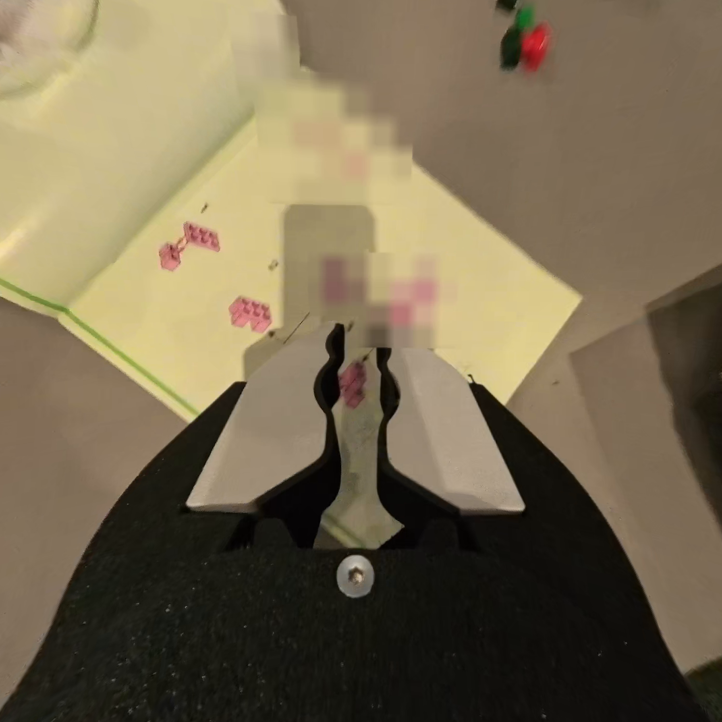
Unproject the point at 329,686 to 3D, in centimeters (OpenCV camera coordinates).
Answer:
(-0.4, 3.9, 4.1)

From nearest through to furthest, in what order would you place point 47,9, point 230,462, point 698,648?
point 230,462, point 47,9, point 698,648

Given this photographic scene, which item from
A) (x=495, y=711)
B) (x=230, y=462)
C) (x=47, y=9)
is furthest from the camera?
(x=47, y=9)

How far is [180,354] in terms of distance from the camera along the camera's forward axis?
0.523 ft

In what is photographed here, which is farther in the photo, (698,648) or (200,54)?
(698,648)

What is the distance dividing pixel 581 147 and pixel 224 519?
10.08 inches

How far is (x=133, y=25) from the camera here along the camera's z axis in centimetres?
13.1

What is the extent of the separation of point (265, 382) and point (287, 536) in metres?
0.046

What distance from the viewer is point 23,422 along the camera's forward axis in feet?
0.492

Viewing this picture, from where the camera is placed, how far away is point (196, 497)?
0.065 metres

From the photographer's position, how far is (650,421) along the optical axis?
0.617ft

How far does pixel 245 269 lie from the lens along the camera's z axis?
165mm

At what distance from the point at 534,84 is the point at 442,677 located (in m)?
0.267

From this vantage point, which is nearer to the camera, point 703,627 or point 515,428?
point 515,428

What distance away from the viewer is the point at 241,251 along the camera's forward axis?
0.540ft

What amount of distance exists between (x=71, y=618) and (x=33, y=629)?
0.537ft

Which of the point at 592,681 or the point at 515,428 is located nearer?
the point at 592,681

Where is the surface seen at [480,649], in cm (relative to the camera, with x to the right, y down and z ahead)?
(1.6, 3.8, 4.4)

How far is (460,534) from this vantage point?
64 millimetres

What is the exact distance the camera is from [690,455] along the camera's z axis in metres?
0.190

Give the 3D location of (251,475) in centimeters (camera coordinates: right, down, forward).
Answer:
(-2.3, 2.4, 6.9)

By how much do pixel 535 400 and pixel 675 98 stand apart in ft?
0.693

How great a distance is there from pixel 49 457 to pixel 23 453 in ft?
0.037
